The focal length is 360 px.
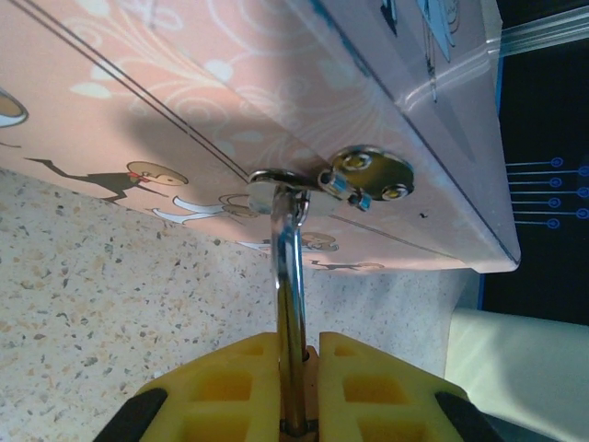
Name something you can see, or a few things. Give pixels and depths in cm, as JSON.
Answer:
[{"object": "pink tin", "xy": [185, 102], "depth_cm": 5.3}, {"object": "metal hasp", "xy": [368, 176], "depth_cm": 6.8}]

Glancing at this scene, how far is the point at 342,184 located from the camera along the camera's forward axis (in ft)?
0.227

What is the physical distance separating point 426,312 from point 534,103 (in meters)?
0.517

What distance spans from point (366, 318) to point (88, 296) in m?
0.216

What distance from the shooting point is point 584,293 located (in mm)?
554

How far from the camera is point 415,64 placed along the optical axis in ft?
0.230

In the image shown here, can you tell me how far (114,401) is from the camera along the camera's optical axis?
5.41 inches

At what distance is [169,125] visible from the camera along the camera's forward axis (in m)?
0.061

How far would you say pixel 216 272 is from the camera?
6.83 inches

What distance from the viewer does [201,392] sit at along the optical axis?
7.1 centimetres

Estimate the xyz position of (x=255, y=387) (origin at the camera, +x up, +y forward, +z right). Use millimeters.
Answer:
(-30, 65, -7)

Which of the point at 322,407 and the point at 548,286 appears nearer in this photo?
the point at 322,407

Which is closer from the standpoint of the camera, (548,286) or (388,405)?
(388,405)

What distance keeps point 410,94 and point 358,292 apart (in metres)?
0.232

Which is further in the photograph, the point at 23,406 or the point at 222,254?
the point at 222,254

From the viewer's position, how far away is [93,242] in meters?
0.130

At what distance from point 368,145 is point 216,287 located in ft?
0.433

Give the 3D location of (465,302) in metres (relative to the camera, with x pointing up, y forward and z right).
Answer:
(-0.119, 0.516, 0.247)
